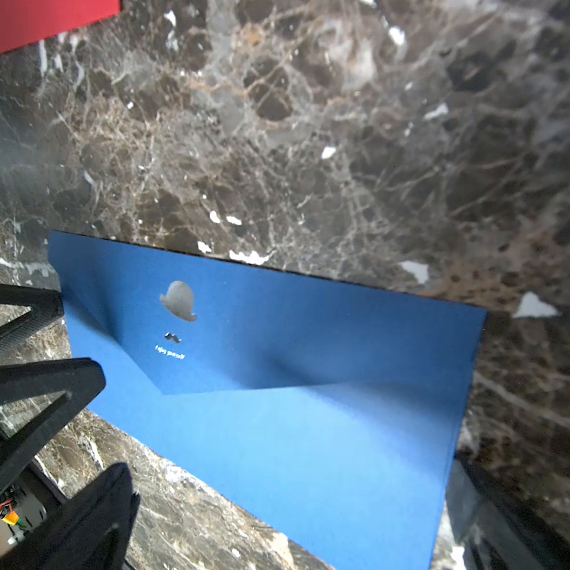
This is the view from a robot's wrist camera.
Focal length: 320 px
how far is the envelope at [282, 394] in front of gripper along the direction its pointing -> 3.1 cm
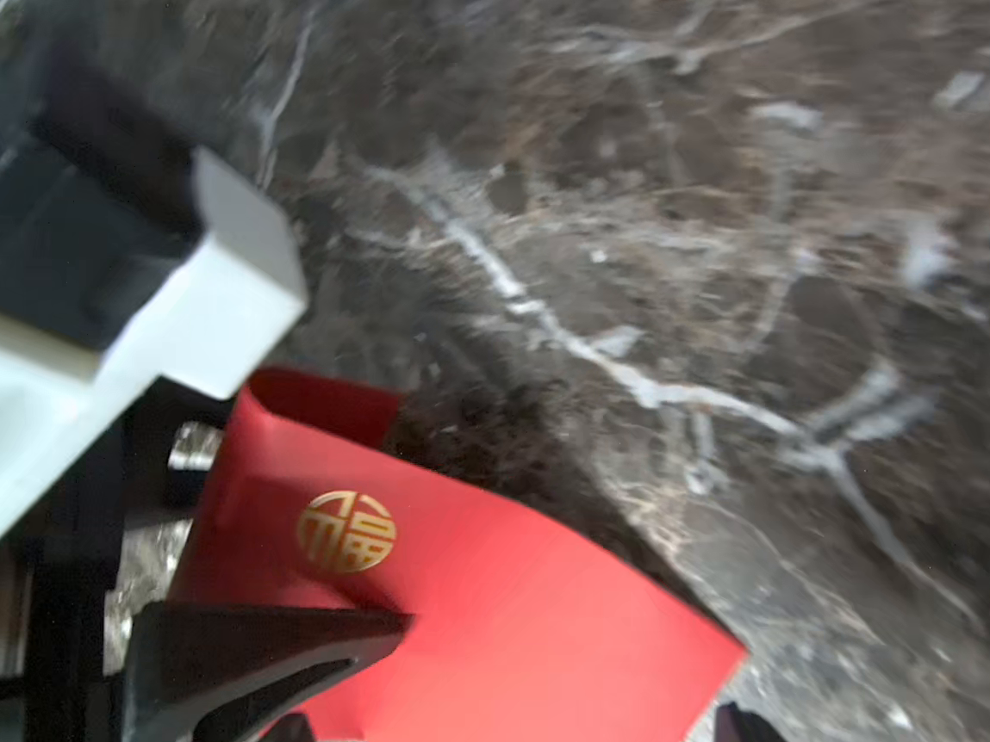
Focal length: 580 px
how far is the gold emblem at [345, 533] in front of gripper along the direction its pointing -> 6.3 cm
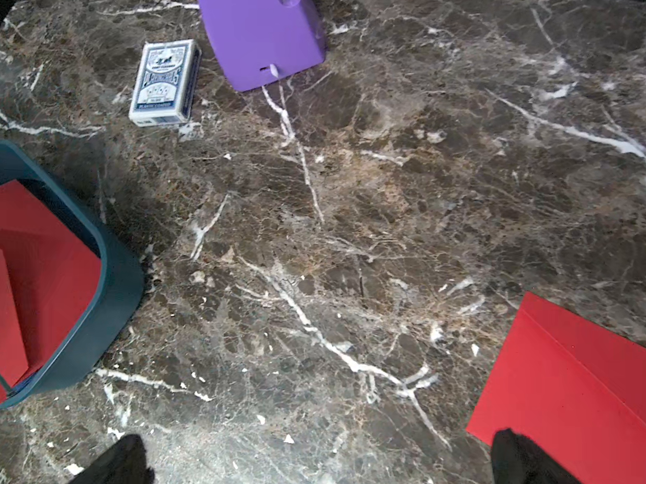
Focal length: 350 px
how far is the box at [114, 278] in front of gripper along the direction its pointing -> 20.1 cm
